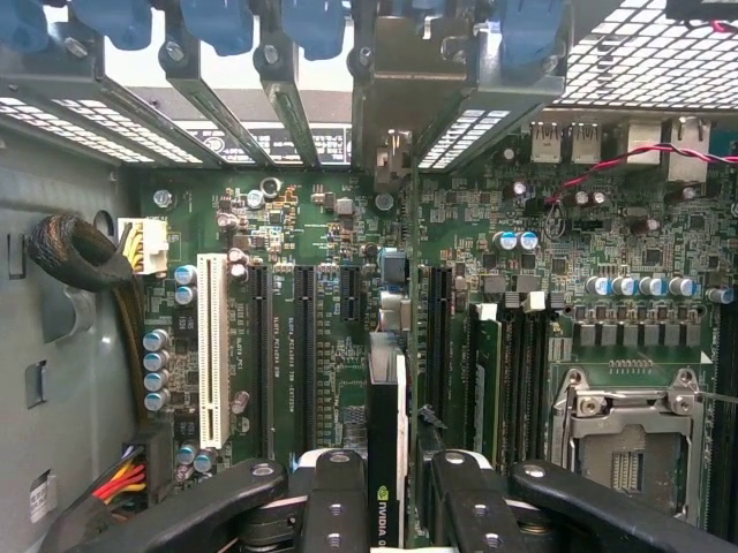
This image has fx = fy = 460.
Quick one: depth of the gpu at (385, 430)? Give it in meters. Approx. 0.134 m.
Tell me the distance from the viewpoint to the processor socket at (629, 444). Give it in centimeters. Approx. 21.8 cm.
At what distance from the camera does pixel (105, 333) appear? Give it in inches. Approx. 7.4 in.
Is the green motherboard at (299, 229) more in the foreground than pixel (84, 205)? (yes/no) No.
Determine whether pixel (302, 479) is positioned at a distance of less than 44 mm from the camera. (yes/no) No.
